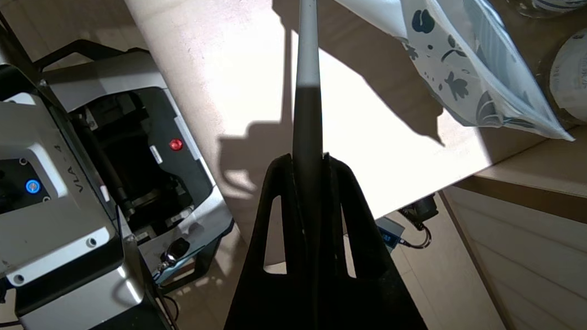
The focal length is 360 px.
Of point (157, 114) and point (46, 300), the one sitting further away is point (157, 114).
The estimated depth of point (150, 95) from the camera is 82.0 centimetres.
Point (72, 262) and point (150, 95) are 48.6 centimetres apart.
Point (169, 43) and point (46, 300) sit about 36.4 centimetres from each other.
